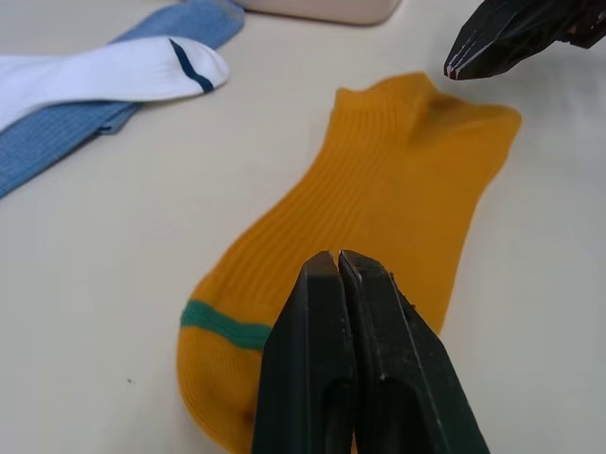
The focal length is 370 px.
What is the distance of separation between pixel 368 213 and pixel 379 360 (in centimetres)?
10.7

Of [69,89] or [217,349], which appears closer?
[217,349]

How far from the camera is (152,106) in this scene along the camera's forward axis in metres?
0.24

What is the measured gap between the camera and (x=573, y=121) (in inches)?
8.76

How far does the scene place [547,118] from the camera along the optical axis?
224 millimetres

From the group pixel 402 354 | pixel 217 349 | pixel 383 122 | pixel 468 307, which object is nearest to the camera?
pixel 402 354

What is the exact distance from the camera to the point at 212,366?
0.10m

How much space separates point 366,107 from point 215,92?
104 mm

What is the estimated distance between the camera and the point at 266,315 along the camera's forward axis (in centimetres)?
12.4

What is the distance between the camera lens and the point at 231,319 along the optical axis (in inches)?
4.71

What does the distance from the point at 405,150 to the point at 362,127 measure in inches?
1.07

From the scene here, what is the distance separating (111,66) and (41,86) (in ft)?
0.13

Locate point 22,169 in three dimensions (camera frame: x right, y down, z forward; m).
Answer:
(-0.143, -0.029, 0.190)

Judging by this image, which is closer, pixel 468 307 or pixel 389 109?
pixel 468 307

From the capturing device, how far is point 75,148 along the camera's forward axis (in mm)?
209

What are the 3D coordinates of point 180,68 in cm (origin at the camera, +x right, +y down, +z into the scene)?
(-7.9, -10.2, 24.1)

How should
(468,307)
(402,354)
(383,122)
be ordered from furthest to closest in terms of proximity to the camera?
(383,122) > (468,307) > (402,354)

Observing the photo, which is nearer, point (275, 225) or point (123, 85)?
point (275, 225)

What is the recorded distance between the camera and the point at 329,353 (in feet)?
0.20

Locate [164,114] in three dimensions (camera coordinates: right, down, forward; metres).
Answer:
(-0.085, -0.069, 0.230)

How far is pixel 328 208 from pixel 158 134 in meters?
0.12

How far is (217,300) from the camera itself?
123 mm

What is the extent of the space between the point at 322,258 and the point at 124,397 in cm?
8.1
